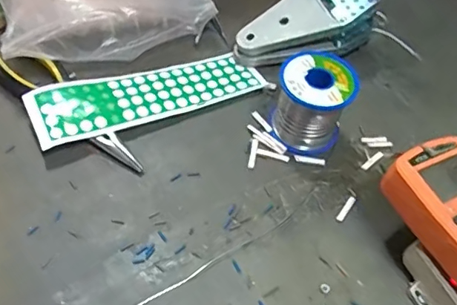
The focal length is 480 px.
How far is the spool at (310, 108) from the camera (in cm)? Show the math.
Endpoints: (315, 51), (315, 153)
True size ≈ 9.0 cm
Size in the image = 153 - 51 = 102 px
Depth = focal length · true size / size in the image = 480 · 9.0 / 102 = 42.4 cm
